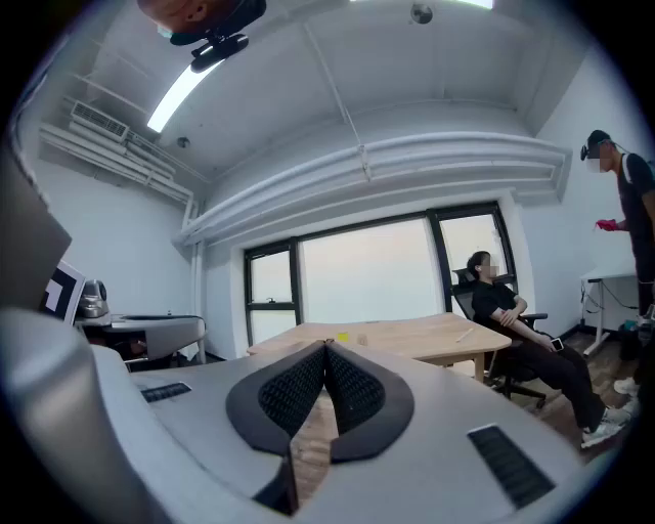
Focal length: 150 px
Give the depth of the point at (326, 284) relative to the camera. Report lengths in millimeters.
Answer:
1798 millimeters
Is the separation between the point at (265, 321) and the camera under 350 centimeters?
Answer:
yes
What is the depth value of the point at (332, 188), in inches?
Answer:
53.5 inches
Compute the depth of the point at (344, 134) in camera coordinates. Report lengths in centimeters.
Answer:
152.7 centimeters
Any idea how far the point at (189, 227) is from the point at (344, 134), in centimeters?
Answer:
230.3 centimeters
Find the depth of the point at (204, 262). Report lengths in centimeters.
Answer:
210.4 centimeters
